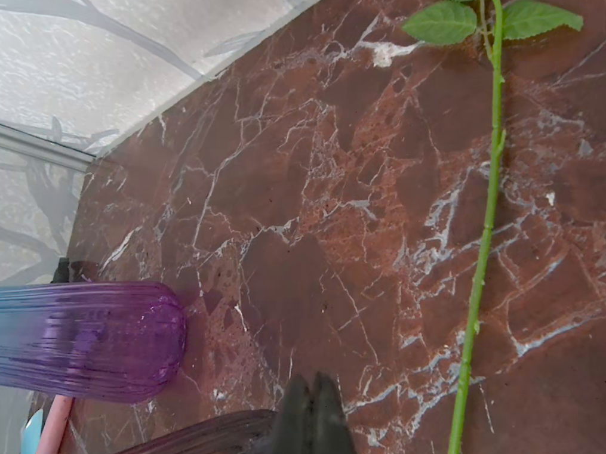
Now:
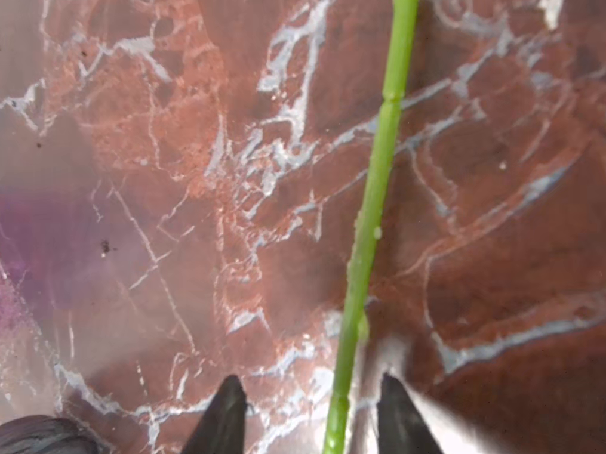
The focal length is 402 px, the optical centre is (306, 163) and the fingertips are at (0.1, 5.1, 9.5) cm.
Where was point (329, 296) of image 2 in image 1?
[459, 323]
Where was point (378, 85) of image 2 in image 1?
[481, 222]
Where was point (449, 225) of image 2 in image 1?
[516, 284]
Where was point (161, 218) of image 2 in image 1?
[364, 288]
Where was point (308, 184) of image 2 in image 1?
[448, 268]
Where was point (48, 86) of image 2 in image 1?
[301, 220]
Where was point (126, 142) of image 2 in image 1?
[347, 249]
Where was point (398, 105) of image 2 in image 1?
[491, 231]
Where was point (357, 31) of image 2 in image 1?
[472, 202]
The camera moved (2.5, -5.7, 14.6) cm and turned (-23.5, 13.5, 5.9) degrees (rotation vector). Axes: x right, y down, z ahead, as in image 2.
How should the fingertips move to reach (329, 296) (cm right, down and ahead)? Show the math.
Match in image 1: (459, 323)
Lens distortion: small
Corrected for the turn = (459, 323) rotated by (23.5, -13.5, -5.9) degrees = (356, 136)
Disparity in y = 136 - 296 = -160 px
Pixels from centre = 136 - 163 = -27 px
Depth = (focal length * move down - pixels from centre * move ahead) / disparity = (402 * (-5.7) - (-27) * 14.6) / (-160) = (-2291.4 - (-394.2)) / (-160) = -1897.2 / (-160) = 11.9 cm
Right of the camera: about 0.7 cm
Down from the camera: about 3.7 cm
Offset = (right, down, depth) - fingertips = (0.7, 3.7, 11.9) - (0.1, 5.1, 9.5) = (0.6, -1.4, 2.4) cm
Would closing now pinch that exact spot? no
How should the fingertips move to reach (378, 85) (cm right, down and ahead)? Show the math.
Match in image 1: (481, 222)
Lens distortion: small, but non-square pixels can throw off triangulation
Depth: about 10.0 cm
Right of the camera = (x - centre x) * depth / focal length = (378 - 306) * 10.0 / 402 = 1.8 cm
Down from the camera = (y - centre y) * depth / focal length = (85 - 163) * 10.0 / 402 = -1.9 cm
Offset = (right, down, depth) - fingertips = (1.8, -1.9, 10.0) - (0.1, 5.1, 9.5) = (1.7, -7.0, 0.5) cm
Would closing now pinch that exact spot? no
